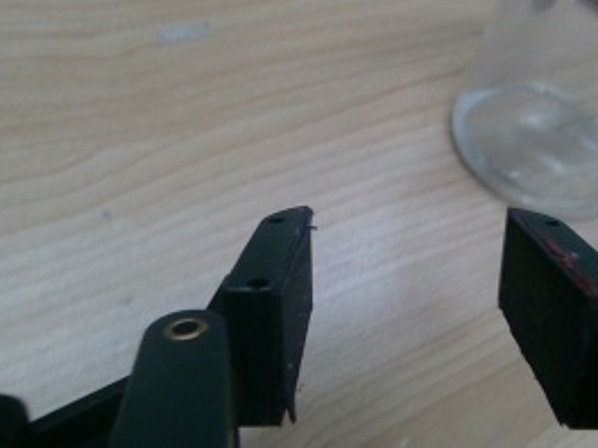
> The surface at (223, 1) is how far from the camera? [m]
0.227 m, roughly.
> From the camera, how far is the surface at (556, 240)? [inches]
Estimated at 3.3 in.
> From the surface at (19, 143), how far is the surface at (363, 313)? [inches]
It's about 5.0 in.
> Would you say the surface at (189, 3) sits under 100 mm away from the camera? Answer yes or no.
no
